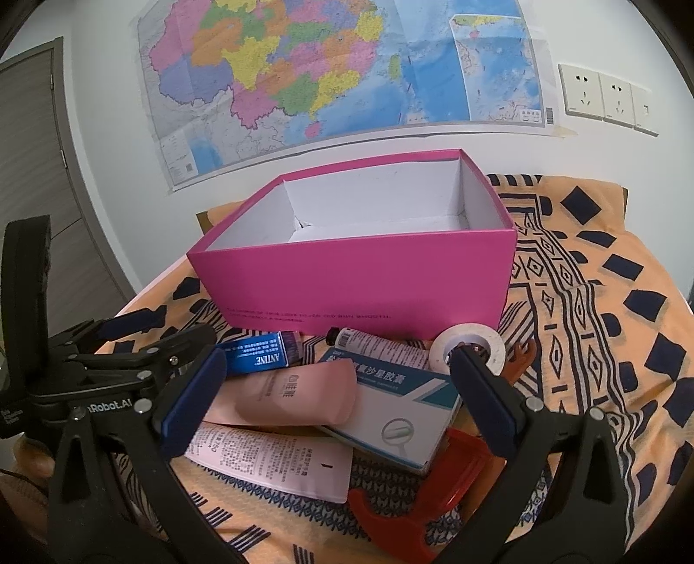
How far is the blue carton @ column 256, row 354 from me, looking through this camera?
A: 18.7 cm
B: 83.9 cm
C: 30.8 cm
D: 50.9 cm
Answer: A
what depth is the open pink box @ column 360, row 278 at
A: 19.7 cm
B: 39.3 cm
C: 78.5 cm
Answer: A
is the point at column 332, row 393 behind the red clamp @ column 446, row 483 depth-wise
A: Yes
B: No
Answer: A
